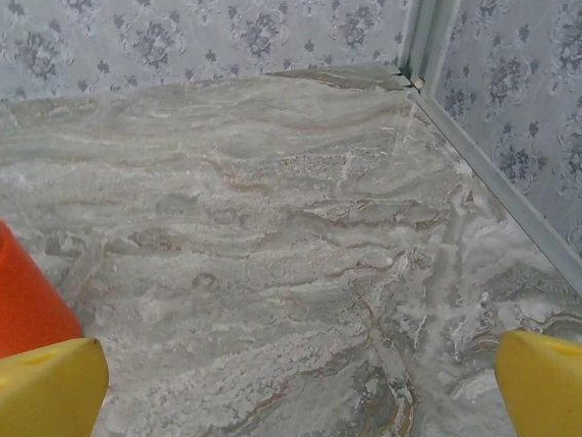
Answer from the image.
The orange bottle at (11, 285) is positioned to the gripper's left.
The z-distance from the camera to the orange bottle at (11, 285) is one hundred sixty-six millimetres.
